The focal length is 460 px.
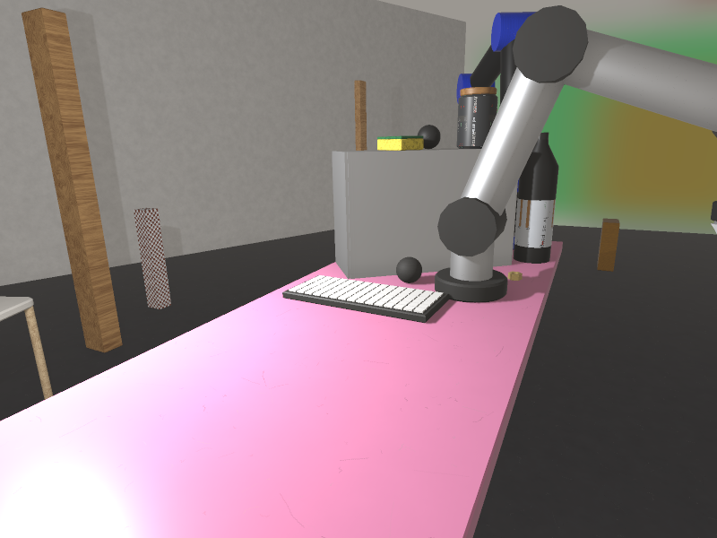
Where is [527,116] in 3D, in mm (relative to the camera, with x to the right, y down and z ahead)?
(284, -257, 767)

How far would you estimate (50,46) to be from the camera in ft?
6.168

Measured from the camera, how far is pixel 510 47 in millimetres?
1212

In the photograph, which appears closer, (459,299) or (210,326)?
(210,326)

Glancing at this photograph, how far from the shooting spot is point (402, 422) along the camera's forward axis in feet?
1.642

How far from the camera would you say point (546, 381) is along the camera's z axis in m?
1.905

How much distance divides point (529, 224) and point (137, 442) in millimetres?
950

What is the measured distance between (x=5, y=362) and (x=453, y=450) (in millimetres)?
2476

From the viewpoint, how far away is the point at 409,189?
1.007 metres

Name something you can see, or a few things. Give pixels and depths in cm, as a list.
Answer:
- keyboard (369, 298): 85.2 cm
- bottle (536, 204): 109.1 cm
- ball (409, 270): 96.0 cm

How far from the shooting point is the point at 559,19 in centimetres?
69.7

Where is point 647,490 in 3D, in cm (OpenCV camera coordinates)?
(83.0, 63.5, 131.0)

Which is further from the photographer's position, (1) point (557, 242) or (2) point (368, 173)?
(1) point (557, 242)

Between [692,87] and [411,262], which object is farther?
[411,262]

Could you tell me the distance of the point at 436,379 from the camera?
58.9 centimetres

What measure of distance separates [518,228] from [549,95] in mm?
433

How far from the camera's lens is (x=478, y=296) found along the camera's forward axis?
85.6cm

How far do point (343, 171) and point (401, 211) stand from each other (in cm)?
15.4
